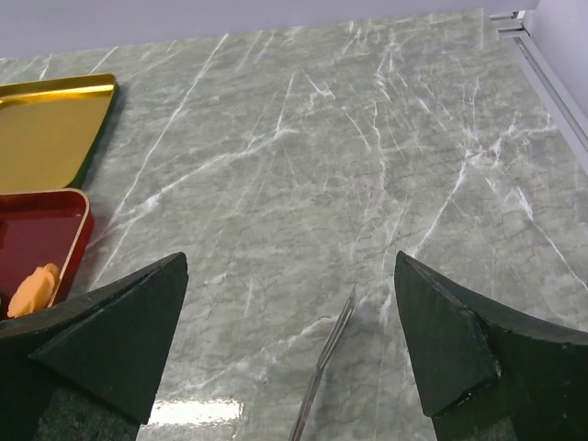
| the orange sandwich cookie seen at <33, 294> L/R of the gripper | left |
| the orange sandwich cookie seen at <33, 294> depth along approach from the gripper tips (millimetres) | 35 |
